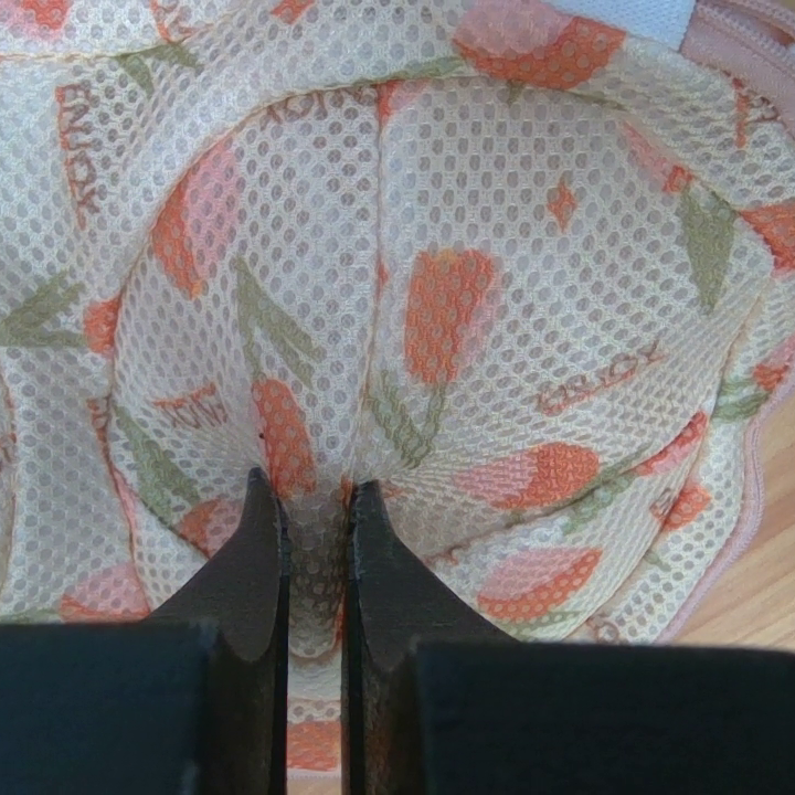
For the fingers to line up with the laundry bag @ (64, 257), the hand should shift 4.8 cm to the left.
